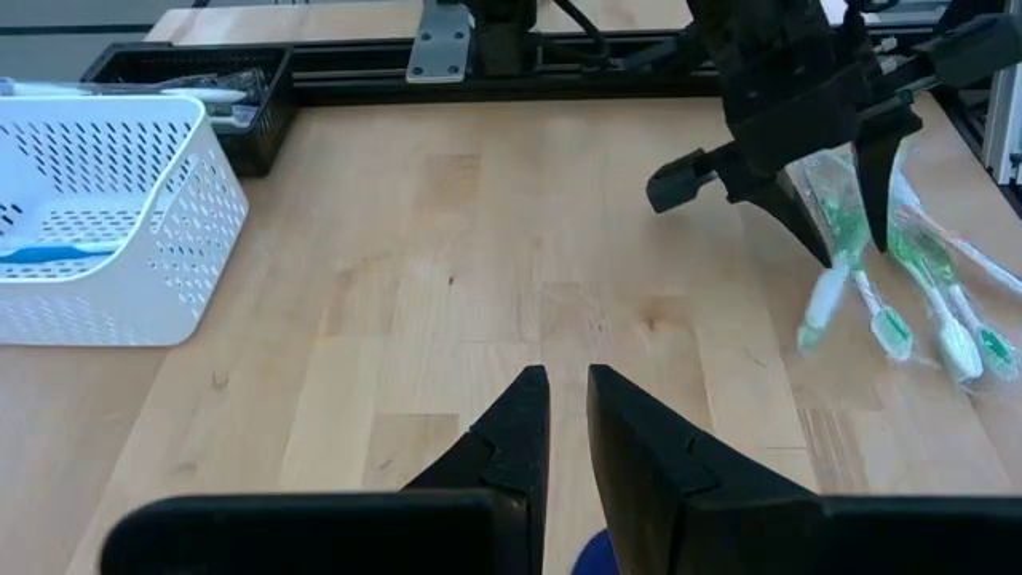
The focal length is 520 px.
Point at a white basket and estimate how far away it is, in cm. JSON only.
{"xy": [115, 168], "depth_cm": 36.9}
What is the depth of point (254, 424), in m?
0.290
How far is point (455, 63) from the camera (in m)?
0.435
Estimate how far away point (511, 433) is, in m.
0.074
